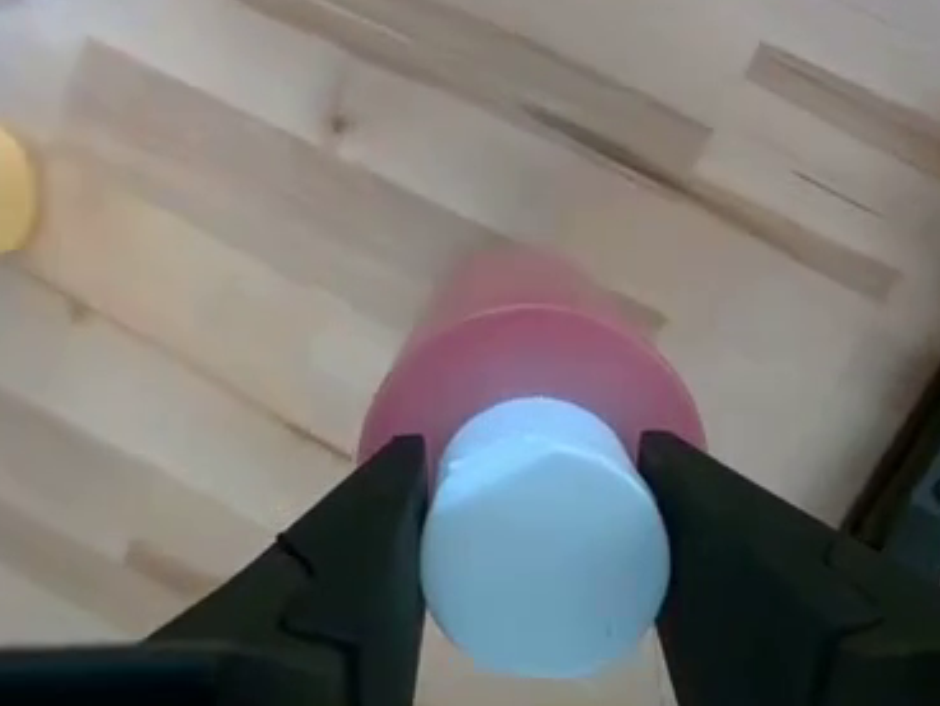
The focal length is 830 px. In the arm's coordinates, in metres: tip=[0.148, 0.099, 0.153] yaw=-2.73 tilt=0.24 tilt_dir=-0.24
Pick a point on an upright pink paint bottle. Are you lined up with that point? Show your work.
Upright pink paint bottle: pixel (526, 381)
Where the gripper would land: (549, 477)
Error right in the picture ~ -0.003 m
Error up in the picture ~ 0.012 m
Picture right, in the arm's axes = (cos(yaw), sin(yaw)) = (cos(-2.73), sin(-2.73)) = (-0.916, -0.400)
Picture up, in the arm's axes = (-sin(yaw), cos(yaw)) = (0.400, -0.916)
Move = error right * picture right + error up * picture up = -0.003 * (-0.916, -0.400) + 0.012 * (0.400, -0.916) = (0.008, -0.010) m
Goal = tip + move = (0.148, 0.099) + (0.008, -0.010) = (0.156, 0.089) m
Distance to move = sqrt(0.008**2 + (-0.010)**2) = 0.013 m
Lined up (within 0.02 m)? 0.013 < 0.02, so yes
